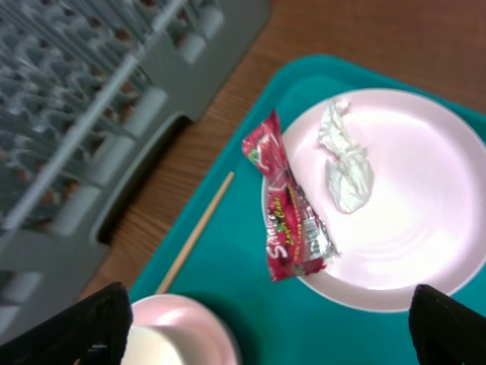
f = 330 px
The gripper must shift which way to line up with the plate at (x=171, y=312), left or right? left
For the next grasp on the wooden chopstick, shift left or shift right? left
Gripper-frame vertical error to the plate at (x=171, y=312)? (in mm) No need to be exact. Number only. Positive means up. -128
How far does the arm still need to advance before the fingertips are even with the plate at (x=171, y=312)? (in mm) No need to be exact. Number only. 117
